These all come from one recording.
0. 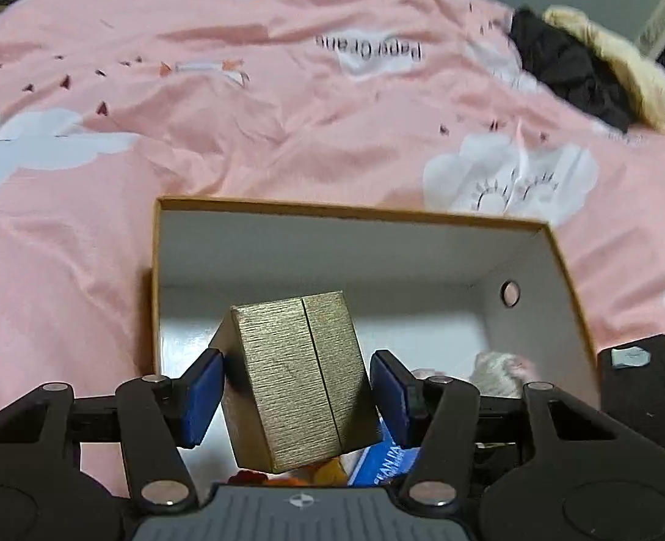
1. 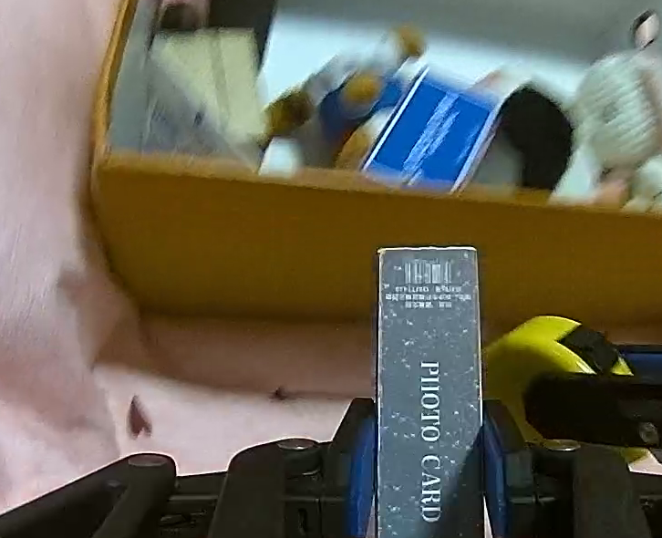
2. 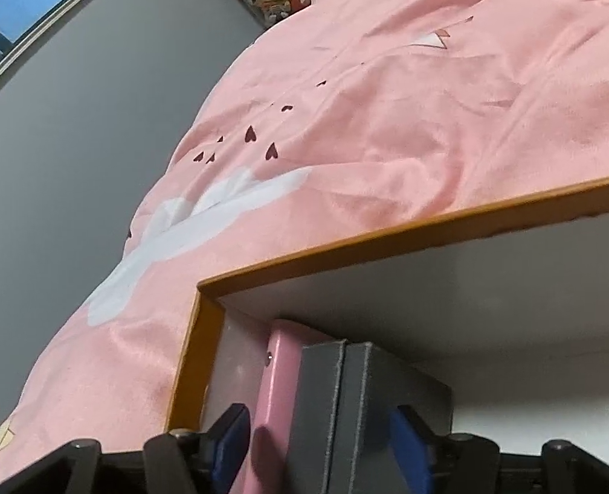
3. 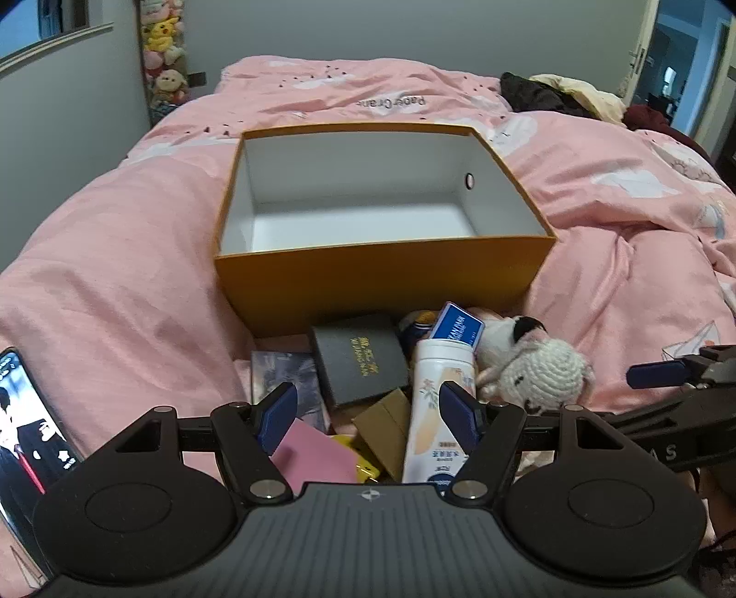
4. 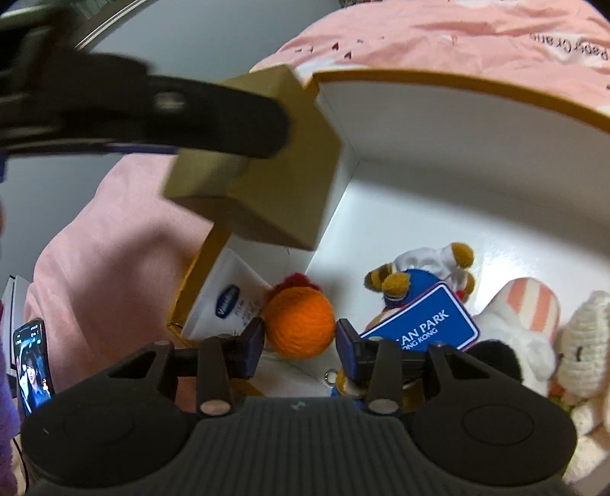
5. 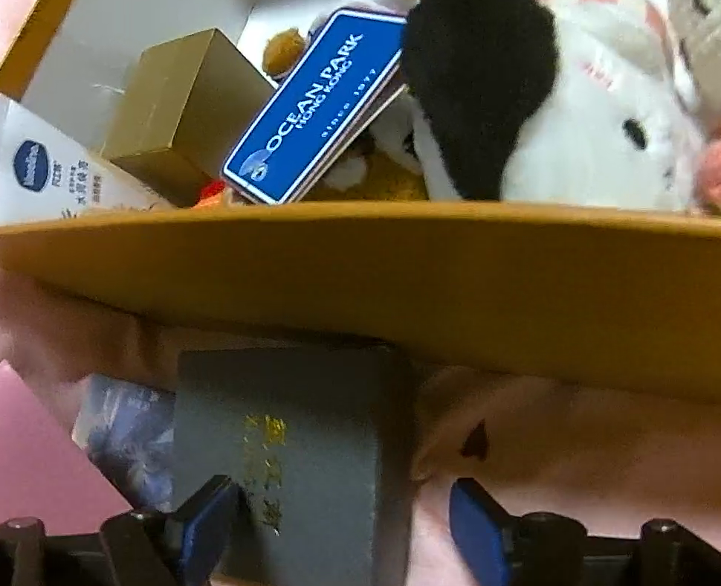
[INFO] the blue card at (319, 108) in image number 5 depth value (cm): 13.5
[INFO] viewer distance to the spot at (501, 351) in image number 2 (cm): 18.5
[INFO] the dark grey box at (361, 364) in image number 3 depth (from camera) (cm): 28.8
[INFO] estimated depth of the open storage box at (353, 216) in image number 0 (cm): 28.7
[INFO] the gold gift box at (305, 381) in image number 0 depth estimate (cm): 13.2
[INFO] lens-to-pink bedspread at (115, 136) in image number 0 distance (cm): 31.9
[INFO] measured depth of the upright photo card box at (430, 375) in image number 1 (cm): 14.0
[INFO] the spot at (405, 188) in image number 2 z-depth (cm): 28.0
